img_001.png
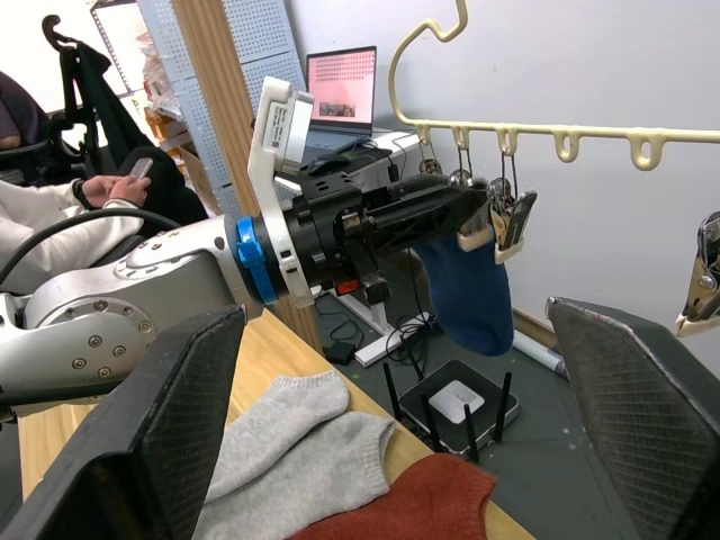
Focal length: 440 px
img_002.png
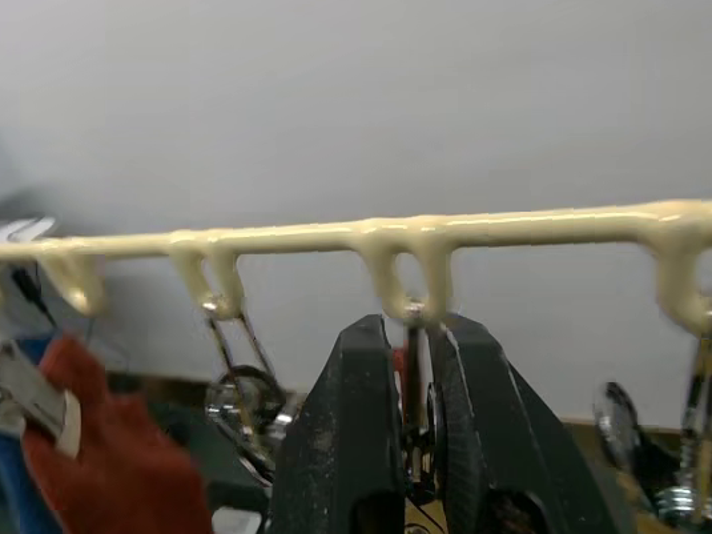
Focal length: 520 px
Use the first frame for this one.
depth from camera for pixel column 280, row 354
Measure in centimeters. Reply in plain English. Approximately 51.8cm.
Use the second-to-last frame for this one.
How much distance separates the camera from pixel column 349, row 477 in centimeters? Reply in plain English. Somewhere near 35.8cm.
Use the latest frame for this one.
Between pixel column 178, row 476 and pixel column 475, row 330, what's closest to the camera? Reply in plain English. Pixel column 475, row 330 is nearer the lens.
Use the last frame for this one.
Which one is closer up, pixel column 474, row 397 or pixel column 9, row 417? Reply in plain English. Pixel column 474, row 397, by the look of it.
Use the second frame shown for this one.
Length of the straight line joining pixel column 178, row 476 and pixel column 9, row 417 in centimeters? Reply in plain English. About 6.7cm apart.
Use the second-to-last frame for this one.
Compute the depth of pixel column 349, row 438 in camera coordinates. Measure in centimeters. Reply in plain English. Pixel column 349, row 438 sits about 39.0cm away.
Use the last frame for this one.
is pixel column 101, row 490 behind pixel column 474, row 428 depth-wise yes
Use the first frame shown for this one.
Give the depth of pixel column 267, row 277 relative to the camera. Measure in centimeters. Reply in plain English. Maybe 23.1cm.
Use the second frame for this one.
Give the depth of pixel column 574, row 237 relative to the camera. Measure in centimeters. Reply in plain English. 8.8cm or so.
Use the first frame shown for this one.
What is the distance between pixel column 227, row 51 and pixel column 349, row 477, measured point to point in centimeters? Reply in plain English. approx 43.1cm
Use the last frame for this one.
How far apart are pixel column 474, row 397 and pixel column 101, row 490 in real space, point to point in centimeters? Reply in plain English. 13.8cm or so.
